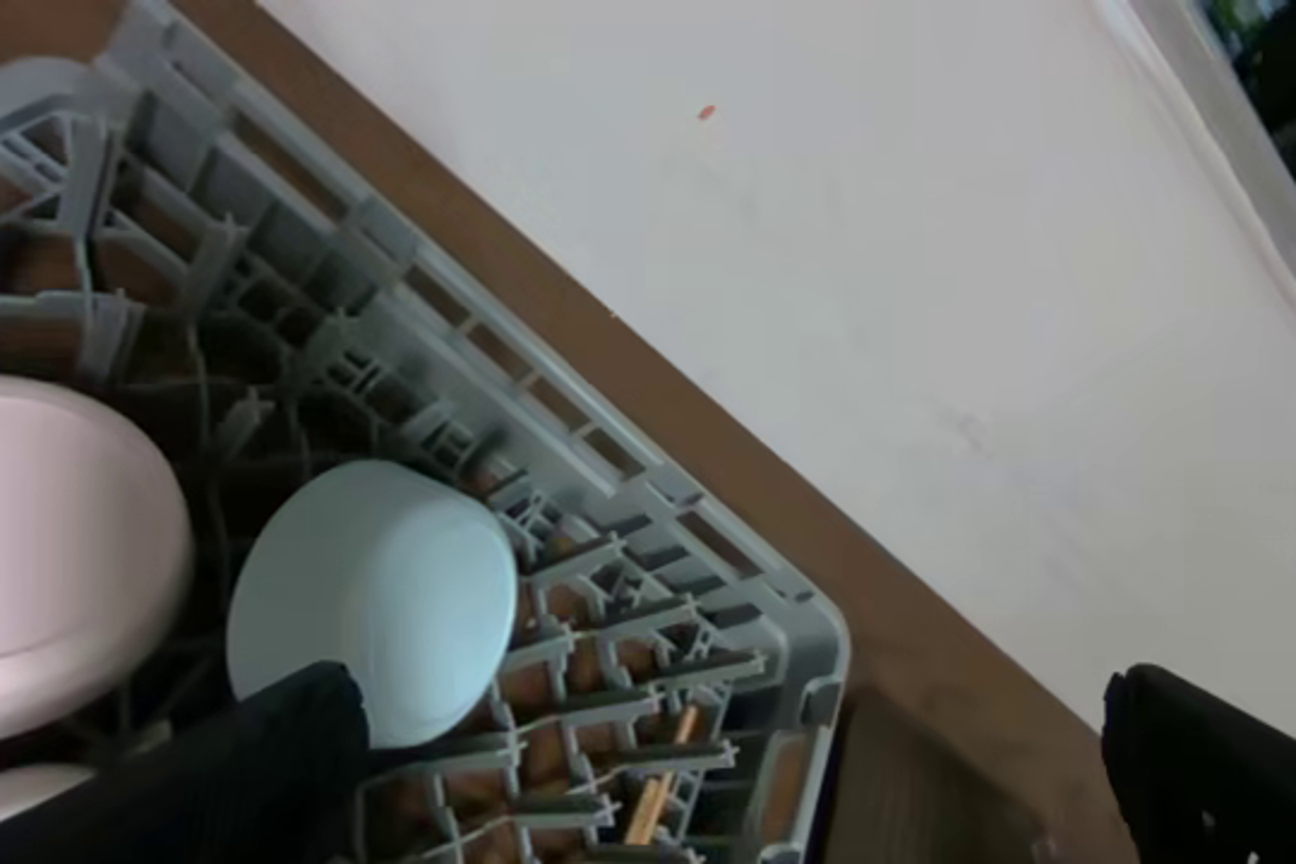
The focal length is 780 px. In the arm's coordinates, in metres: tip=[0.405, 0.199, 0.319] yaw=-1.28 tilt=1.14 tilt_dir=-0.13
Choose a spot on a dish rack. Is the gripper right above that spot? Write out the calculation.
Dish rack: at (198, 277)
Spot straight below the gripper: (182, 815)
Offset right in the image ≈ -0.065 m (measured in the arm's xy plane; from this camera angle, the point appears right of the landing spot)
Offset up in the image ≈ 0.209 m
Image right, in the arm's axes = (cos(yaw), sin(yaw)) = (cos(-1.28), sin(-1.28)) = (0.287, -0.958)
Image up, in the arm's axes = (-sin(yaw), cos(yaw)) = (0.958, 0.287)
Move = offset right * image right + offset up * image up = -0.065 * (0.287, -0.958) + 0.209 * (0.958, 0.287) = (0.182, 0.122) m
Target = tip + move = (0.405, 0.199) + (0.182, 0.122) = (0.587, 0.321) m
Distance to move = sqrt(0.182^2 + 0.122^2) = 0.219 m
Lined up (within 0.02 m)? 0.219 >= 0.02, so no
